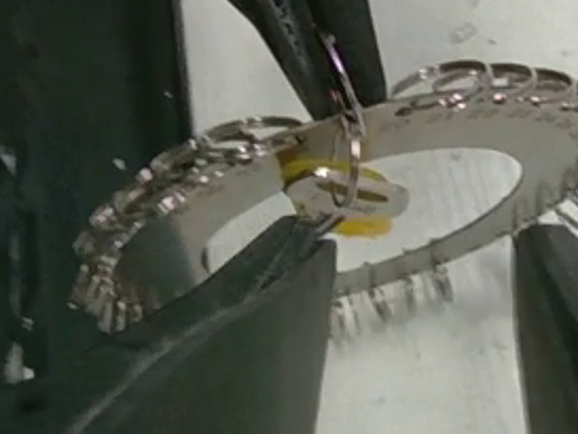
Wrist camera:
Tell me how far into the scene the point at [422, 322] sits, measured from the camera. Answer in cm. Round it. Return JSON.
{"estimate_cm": 32}

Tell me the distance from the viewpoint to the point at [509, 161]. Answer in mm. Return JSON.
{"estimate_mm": 333}

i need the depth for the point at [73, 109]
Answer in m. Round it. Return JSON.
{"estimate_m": 0.36}

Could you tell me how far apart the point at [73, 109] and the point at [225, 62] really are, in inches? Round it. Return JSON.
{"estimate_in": 2}

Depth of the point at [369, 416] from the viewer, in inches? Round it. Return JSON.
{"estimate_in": 12}

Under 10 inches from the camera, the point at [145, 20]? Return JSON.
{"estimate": false}

